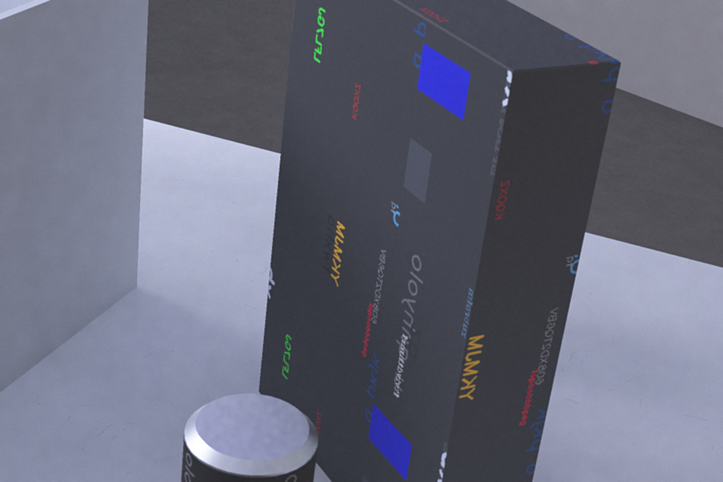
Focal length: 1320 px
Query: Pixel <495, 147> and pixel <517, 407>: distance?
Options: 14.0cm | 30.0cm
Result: 14.0cm
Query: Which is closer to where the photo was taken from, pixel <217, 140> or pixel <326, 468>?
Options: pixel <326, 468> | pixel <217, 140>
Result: pixel <326, 468>
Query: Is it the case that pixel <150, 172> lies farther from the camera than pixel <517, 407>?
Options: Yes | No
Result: Yes
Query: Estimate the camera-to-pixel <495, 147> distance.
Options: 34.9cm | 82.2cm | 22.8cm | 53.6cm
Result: 53.6cm
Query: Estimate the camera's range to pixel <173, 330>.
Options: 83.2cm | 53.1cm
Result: 83.2cm
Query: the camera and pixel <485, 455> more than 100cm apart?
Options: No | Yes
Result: No
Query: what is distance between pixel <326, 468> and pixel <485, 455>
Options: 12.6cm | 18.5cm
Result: 12.6cm
